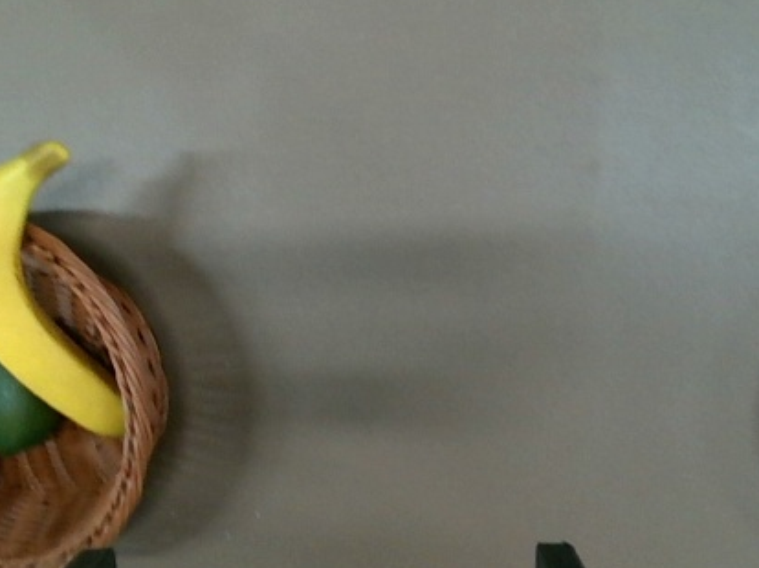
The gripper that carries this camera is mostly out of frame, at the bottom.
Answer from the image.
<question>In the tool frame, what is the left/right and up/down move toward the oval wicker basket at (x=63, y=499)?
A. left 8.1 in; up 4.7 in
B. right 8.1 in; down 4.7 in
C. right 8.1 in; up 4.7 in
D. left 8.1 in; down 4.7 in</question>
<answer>D.</answer>
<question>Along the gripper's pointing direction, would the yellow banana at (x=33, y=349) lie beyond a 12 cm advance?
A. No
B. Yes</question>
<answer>B.</answer>
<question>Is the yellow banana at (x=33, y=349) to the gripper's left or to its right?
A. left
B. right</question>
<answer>A.</answer>
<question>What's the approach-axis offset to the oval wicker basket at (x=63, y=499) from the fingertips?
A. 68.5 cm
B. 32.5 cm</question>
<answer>B.</answer>
